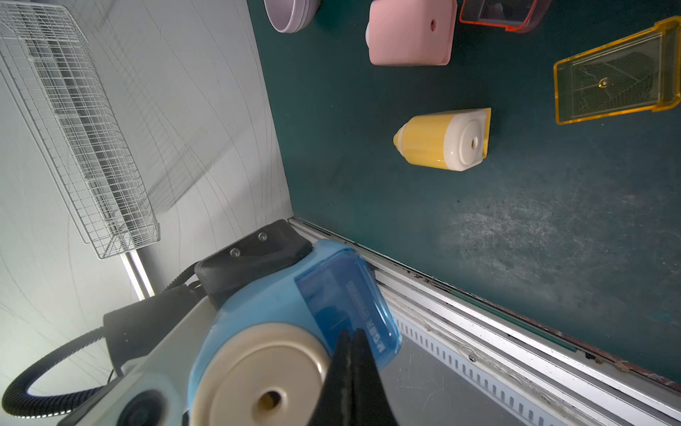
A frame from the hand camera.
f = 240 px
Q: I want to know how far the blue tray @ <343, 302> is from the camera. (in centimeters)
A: About 9.8 cm
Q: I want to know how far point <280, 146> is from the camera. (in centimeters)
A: About 66.4 cm
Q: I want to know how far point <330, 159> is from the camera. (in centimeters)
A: About 49.2 cm
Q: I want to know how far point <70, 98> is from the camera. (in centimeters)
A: About 44.7 cm
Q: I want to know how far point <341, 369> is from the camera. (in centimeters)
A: About 7.7 cm
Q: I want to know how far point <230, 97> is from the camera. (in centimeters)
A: About 61.6 cm
